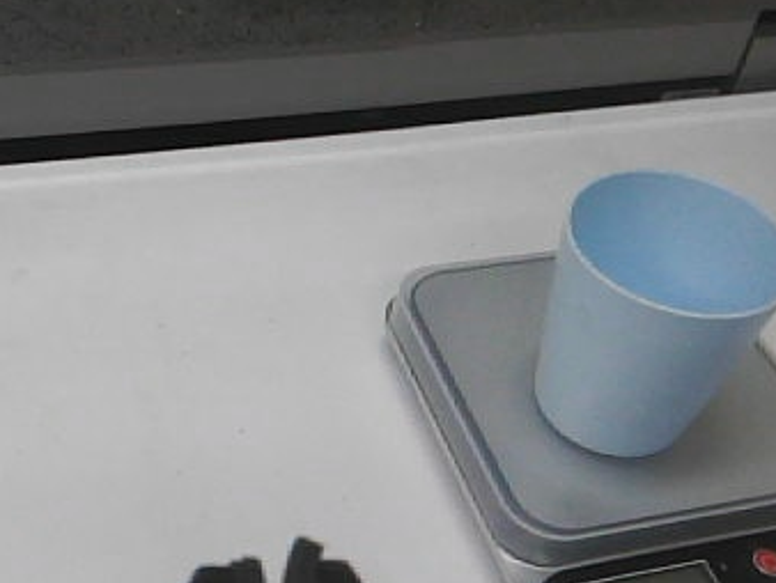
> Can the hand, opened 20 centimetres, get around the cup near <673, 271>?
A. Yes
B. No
A. Yes
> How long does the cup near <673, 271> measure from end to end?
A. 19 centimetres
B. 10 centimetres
B. 10 centimetres
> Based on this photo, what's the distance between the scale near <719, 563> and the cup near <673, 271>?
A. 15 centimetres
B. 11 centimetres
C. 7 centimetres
B. 11 centimetres
